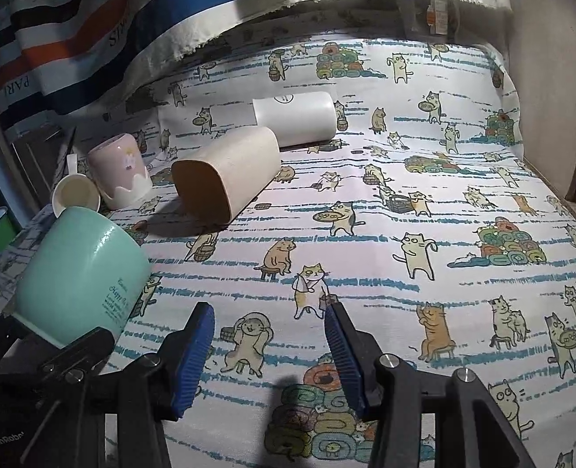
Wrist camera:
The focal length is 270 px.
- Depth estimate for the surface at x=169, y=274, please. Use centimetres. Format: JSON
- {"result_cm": 21.4}
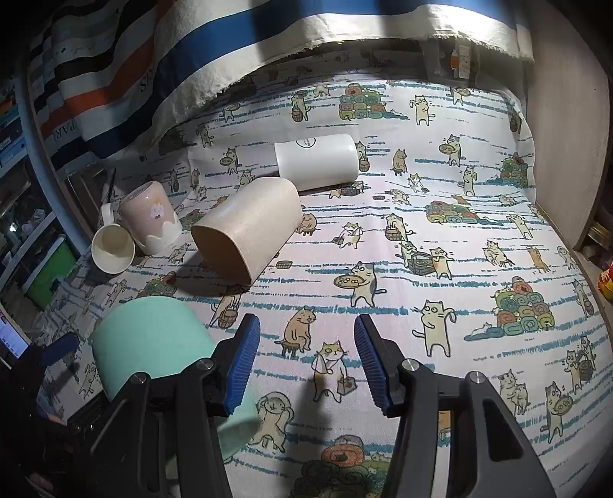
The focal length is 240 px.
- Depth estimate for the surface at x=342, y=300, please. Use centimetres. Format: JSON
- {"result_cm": 19.2}
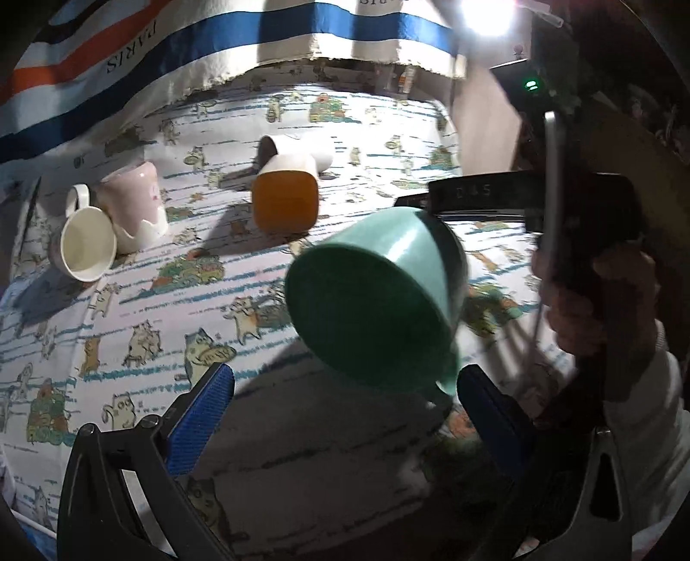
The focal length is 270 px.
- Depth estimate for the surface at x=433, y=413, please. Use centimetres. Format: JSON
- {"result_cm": 13.8}
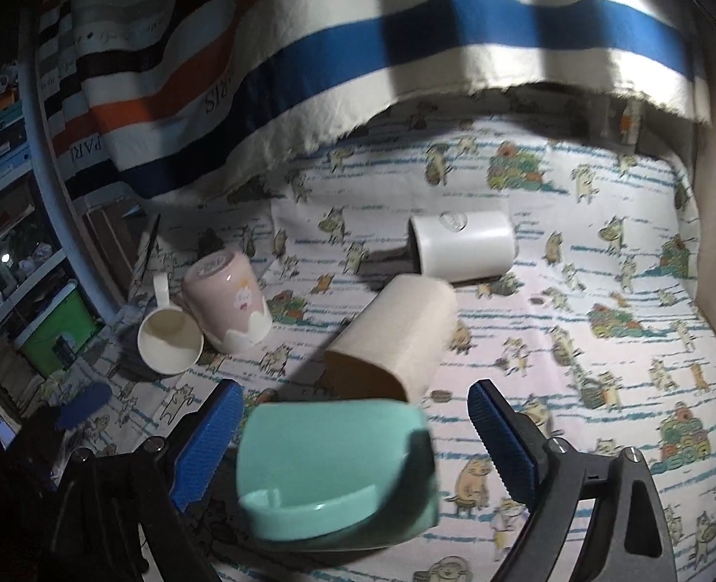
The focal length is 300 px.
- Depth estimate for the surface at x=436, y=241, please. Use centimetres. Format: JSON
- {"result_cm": 29.1}
